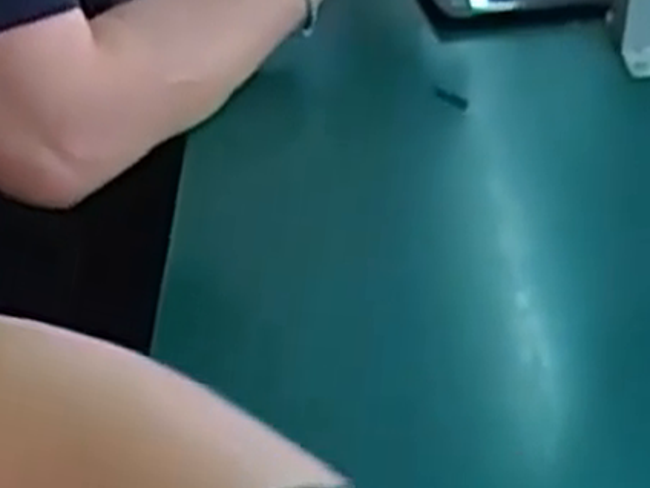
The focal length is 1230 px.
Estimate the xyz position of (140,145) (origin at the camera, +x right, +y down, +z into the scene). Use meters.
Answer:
(-0.093, -0.050, 0.629)

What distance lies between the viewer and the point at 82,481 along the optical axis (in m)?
0.289

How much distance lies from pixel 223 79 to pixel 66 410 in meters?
0.374

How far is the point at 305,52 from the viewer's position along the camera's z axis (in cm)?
78.3

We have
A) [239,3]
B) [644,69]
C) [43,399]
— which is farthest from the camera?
[644,69]

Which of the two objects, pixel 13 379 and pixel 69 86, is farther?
pixel 69 86

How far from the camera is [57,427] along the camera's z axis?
1.000 feet

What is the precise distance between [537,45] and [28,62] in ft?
1.093

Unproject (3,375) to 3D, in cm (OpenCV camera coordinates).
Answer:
(-8.3, 3.4, 32.4)

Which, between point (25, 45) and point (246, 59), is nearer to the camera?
point (25, 45)

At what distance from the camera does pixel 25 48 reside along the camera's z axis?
0.599 metres

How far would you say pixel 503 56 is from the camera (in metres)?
0.787

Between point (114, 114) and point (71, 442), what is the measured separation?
1.097 feet

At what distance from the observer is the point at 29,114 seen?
1.983 feet

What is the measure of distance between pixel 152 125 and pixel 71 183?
0.052m

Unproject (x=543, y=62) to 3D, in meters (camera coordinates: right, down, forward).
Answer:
(0.139, -0.115, 0.779)

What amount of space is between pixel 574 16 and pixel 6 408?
1.882 ft

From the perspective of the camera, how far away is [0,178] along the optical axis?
2.105 ft

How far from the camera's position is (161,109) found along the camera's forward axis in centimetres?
62.4

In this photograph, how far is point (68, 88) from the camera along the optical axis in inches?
23.79

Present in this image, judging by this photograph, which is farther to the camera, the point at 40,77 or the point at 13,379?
the point at 40,77

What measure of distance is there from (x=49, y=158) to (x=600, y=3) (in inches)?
15.27

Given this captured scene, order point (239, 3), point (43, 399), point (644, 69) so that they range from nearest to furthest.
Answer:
1. point (43, 399)
2. point (239, 3)
3. point (644, 69)
